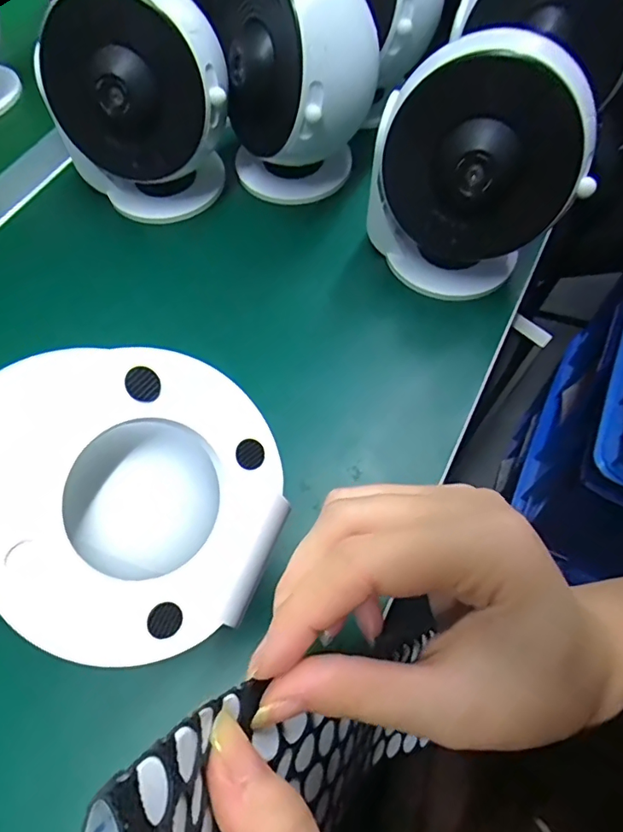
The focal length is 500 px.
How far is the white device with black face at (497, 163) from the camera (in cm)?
28.5
